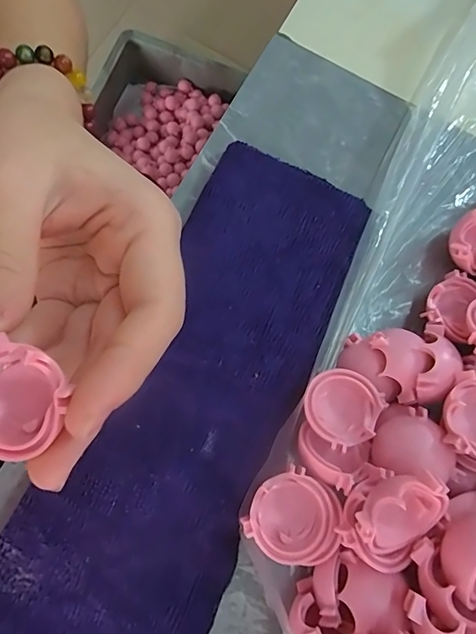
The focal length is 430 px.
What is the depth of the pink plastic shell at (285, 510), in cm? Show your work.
Edges: (257, 489), (337, 549)
Real size ≈ 3.7 cm
Size in pixels = √((337 - 257)² + (549 - 489)²) = 100 px
Distance = focal length × real size / size in pixels = 430 × 3.7 / 100 = 15.9 cm
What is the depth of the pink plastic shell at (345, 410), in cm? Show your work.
Edges: (313, 378), (373, 437)
Real size ≈ 3.3 cm
Size in pixels = √((373 - 313)² + (437 - 378)²) = 84 px
Distance = focal length × real size / size in pixels = 430 × 3.3 / 84 = 16.9 cm
